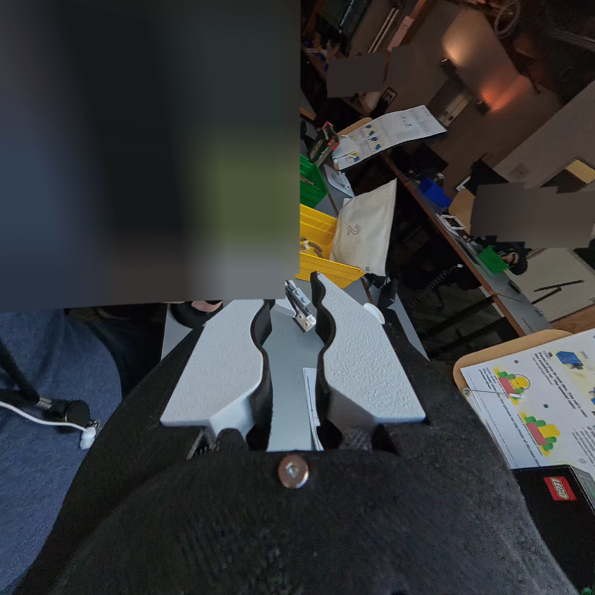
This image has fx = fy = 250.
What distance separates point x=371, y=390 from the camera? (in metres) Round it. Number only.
0.07

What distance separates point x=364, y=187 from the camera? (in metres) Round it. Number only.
3.54

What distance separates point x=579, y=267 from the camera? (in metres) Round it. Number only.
3.39

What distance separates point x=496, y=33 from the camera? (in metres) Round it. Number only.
4.21

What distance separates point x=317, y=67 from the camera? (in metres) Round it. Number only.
3.91

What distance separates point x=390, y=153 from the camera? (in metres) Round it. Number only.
2.60

